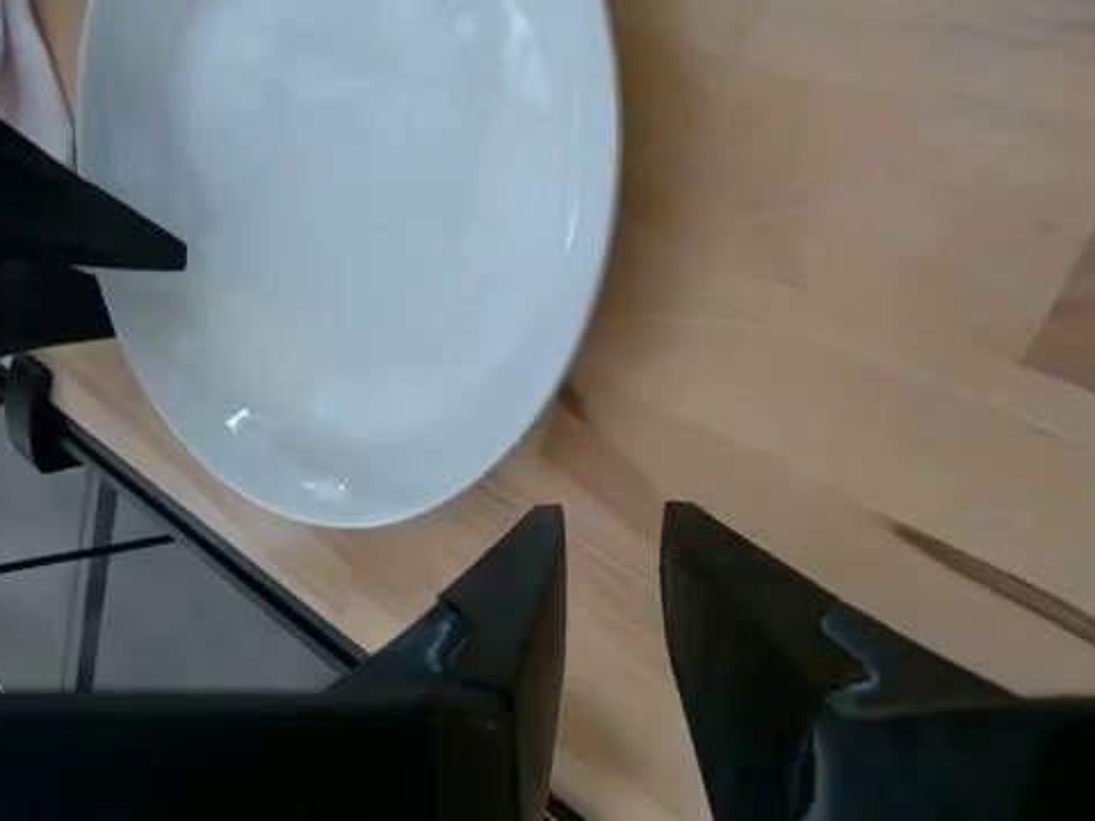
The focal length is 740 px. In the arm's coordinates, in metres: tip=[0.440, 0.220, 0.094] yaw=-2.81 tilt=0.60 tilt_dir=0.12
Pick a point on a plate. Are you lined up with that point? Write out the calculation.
Plate: at (347, 229)
Spot straight below the gripper: (804, 414)
Offset right in the image ≈ -0.148 m
Offset up in the image ≈ 0.044 m
Image right, in the arm's axes = (cos(yaw), sin(yaw)) = (cos(-2.81), sin(-2.81)) = (-0.946, -0.326)
Image up, in the arm's axes = (-sin(yaw), cos(yaw)) = (0.326, -0.946)
Move = offset right · image right + offset up · image up = -0.148 · (-0.946, -0.326) + 0.044 · (0.326, -0.946) = (0.154, 0.007) m
Target = tip + move = (0.440, 0.220) + (0.154, 0.007) = (0.594, 0.227) m
Distance to move = √(0.154² + 0.007²) = 0.154 m
Lined up (within 0.02 m)? 0.154 ≥ 0.02, so no
